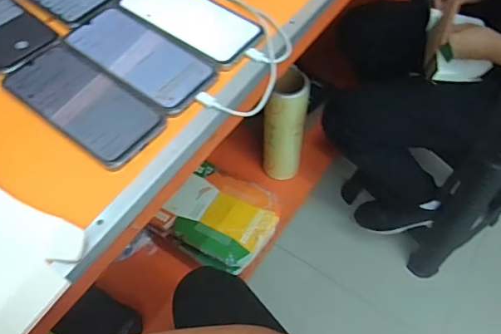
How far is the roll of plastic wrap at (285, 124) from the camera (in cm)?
110.7
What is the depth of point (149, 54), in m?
0.509
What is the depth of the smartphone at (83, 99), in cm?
47.5
